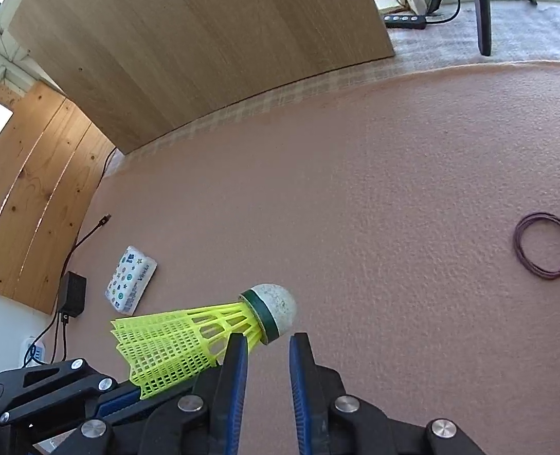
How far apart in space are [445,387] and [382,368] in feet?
0.151

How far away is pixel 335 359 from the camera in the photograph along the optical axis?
0.209 m

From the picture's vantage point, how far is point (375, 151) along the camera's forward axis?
0.277 meters

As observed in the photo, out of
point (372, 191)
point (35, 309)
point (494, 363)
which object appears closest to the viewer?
point (494, 363)

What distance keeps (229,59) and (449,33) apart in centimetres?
29.4

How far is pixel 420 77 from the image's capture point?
290mm

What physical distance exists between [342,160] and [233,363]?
0.781ft

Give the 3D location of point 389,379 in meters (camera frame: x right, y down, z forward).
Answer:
(0.073, 0.098, 0.184)

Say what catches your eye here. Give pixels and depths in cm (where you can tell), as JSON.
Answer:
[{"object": "rubber band", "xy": [546, 251]}, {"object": "shuttlecock", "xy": [208, 336], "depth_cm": 11.9}, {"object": "tissue pack", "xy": [130, 279], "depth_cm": 33.6}, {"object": "black adapter", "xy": [73, 293], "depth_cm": 42.2}]

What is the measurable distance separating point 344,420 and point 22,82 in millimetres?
802

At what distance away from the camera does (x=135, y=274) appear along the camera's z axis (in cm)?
33.8

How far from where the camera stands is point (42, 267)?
0.494 metres

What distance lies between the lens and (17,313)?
43.7 cm

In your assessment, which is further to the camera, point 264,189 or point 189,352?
point 264,189

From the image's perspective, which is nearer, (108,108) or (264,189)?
(264,189)

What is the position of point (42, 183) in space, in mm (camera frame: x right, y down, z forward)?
(-480, -104, 511)

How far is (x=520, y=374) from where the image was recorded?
13.9 centimetres

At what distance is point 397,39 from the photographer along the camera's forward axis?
0.342 meters
